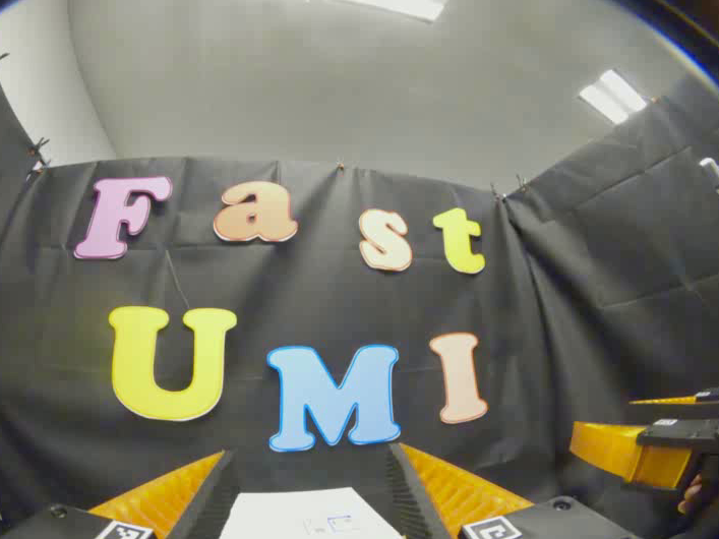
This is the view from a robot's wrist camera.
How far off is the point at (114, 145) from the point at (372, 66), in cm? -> 220.4
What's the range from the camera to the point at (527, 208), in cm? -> 128.4
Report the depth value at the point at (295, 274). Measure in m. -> 0.937
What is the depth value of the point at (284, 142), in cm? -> 243.2
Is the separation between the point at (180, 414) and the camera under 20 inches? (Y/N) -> N
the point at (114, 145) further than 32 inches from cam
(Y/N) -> Y
